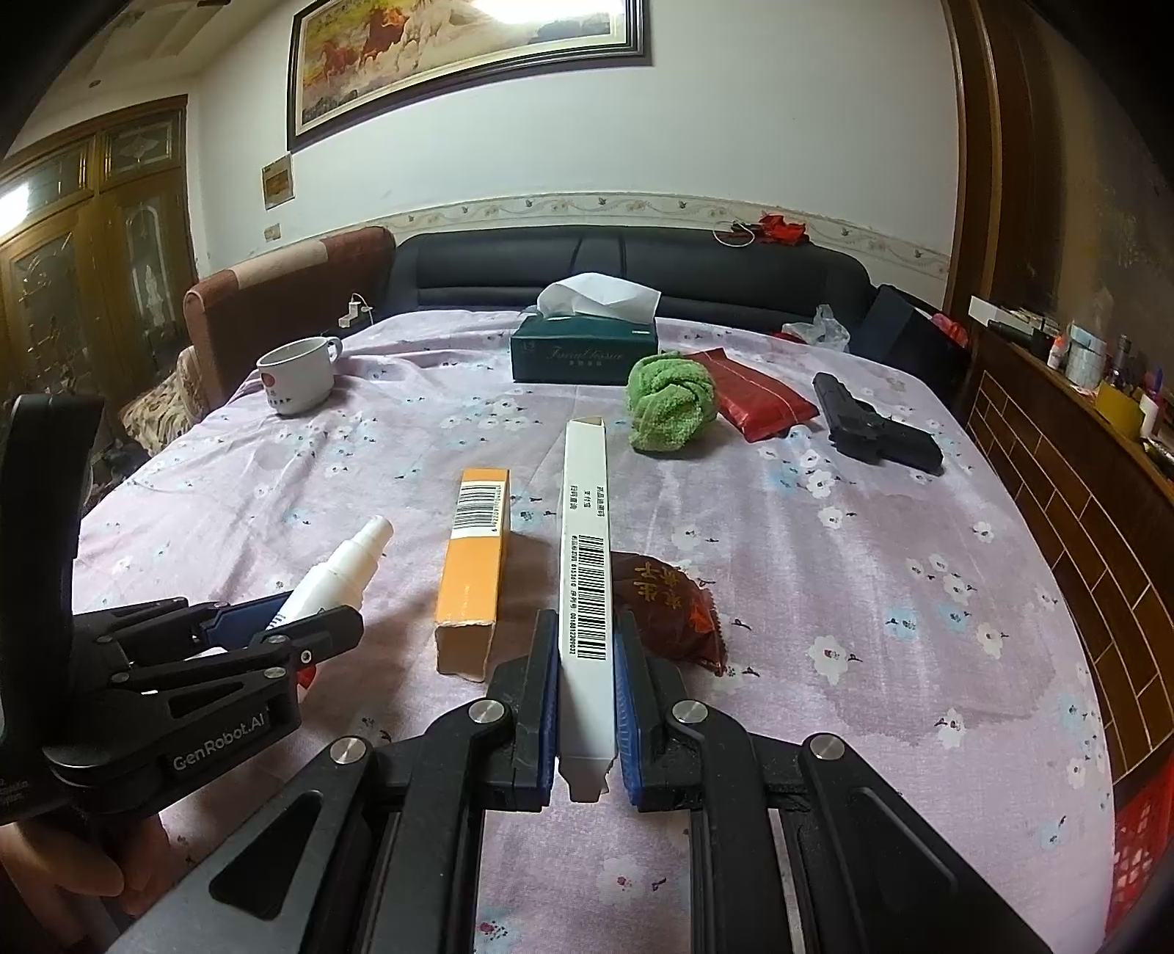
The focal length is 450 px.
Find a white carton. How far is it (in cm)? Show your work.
Location: (588, 588)
Opposite edges: (558, 610), (613, 610)
Size in the image = 613 - 558 = 55 px
Real size: about 1.4 cm
Distance = focal length * real size / size in the image = 450 * 1.4 / 55 = 11.5 cm
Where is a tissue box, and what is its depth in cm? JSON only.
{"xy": [584, 357], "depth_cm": 41.9}
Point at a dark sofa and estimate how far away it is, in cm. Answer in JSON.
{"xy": [661, 272], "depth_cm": 127.4}
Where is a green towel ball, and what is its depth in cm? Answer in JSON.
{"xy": [672, 401], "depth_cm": 31.0}
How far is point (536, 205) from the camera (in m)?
1.474
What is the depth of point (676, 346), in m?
0.491
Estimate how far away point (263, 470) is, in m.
0.322
